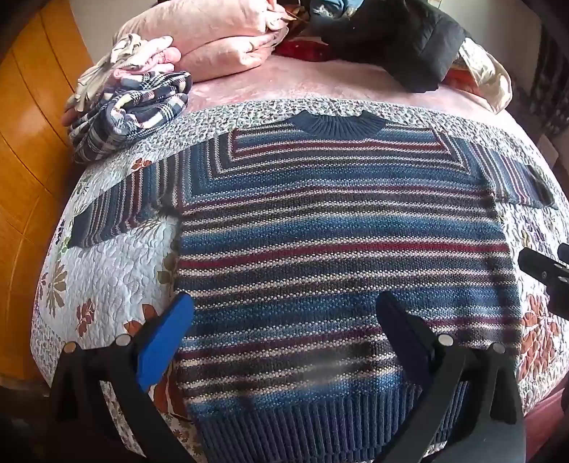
Quick one: the surface at (231, 257) nearer the lens than the surface at (362, 347)?
a: No
b: Yes
a
Can you tell how far the surface at (162, 397) is from the camera?
a: 114 millimeters
b: 190 millimeters
c: 69 millimeters
d: 41 millimeters
b
whats closer to the camera the surface at (297, 361) or the surface at (230, 191)
a: the surface at (230, 191)
b: the surface at (297, 361)
b
How far does the camera sit from the surface at (237, 252)?
a: 581 millimeters
b: 271 millimeters
b
How far does the camera sit from the surface at (146, 172)?
a: 121 millimeters
b: 381 millimeters
c: 215 millimeters
b
